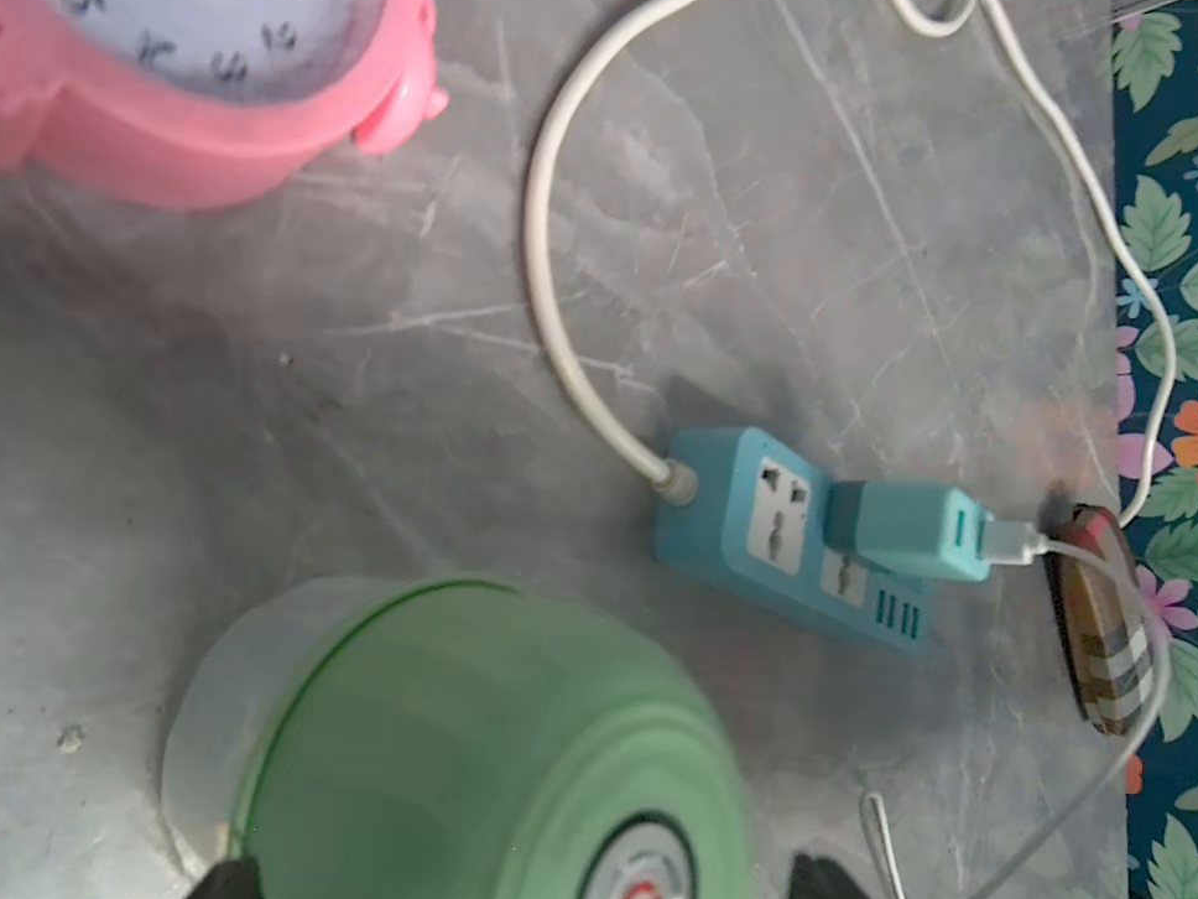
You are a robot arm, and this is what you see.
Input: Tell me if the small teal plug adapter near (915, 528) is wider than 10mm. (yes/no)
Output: Yes
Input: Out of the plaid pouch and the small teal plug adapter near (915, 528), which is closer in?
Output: The small teal plug adapter
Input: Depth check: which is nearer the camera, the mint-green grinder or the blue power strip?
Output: The mint-green grinder
